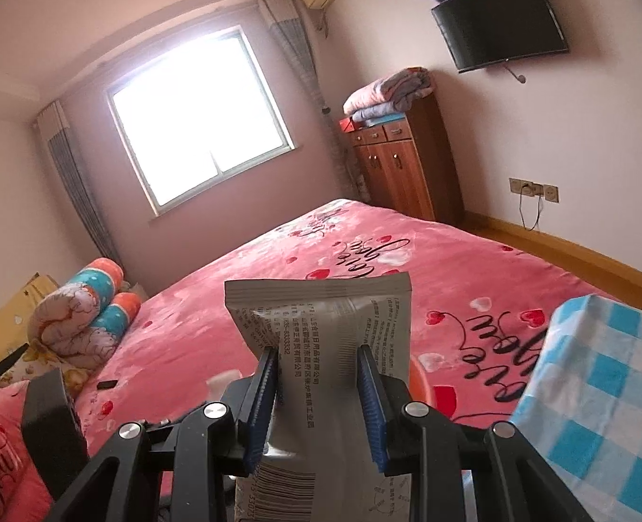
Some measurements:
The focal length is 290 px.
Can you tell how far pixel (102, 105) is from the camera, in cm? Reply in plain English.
Maybe 184cm.
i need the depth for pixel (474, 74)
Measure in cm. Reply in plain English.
121cm.
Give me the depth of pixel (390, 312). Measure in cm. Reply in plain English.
12cm, roughly.
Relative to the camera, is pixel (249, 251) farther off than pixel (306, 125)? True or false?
false
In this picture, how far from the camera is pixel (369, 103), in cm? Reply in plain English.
It's about 169cm away.
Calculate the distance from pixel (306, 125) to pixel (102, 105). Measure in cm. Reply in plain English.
Around 199cm.
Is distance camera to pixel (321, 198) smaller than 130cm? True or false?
false
